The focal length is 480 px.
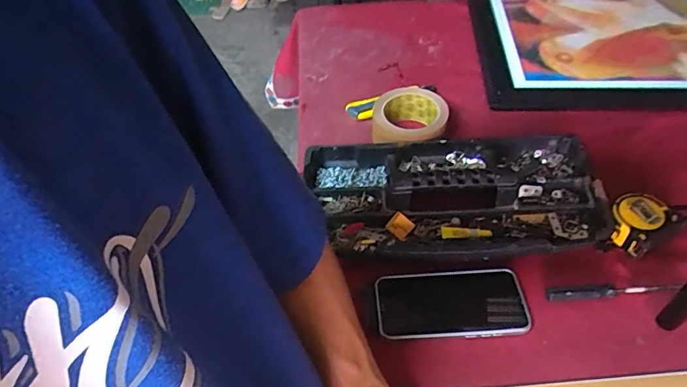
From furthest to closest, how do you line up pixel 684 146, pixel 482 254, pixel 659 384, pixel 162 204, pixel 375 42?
pixel 375 42 → pixel 684 146 → pixel 482 254 → pixel 659 384 → pixel 162 204

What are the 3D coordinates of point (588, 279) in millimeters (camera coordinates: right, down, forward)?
(276, 97, 536)

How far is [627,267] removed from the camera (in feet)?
1.78

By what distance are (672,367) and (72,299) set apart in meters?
0.53

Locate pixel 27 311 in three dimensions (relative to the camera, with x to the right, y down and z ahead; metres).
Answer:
(-0.095, 0.036, 0.143)

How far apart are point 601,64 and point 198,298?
2.530 ft

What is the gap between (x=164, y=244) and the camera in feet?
0.68

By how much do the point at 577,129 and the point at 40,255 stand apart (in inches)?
27.98

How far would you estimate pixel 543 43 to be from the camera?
82.5 centimetres

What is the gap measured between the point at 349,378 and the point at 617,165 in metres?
0.49

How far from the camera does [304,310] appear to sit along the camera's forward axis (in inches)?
14.32

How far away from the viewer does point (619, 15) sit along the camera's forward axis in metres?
0.85

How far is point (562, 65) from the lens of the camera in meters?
0.80

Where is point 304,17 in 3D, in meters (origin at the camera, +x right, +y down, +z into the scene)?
(-0.075, -0.340, 0.922)

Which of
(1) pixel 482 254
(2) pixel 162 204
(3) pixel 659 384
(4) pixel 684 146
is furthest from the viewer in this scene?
(4) pixel 684 146

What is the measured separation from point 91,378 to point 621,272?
54.9 centimetres

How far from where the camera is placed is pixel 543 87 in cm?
77.0

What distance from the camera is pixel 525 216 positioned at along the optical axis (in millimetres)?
585

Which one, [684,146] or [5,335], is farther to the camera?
[684,146]

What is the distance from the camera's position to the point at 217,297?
0.786 ft

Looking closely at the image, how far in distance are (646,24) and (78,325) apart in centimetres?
97.4

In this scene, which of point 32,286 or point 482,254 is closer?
point 32,286

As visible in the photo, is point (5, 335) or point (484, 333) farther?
point (484, 333)
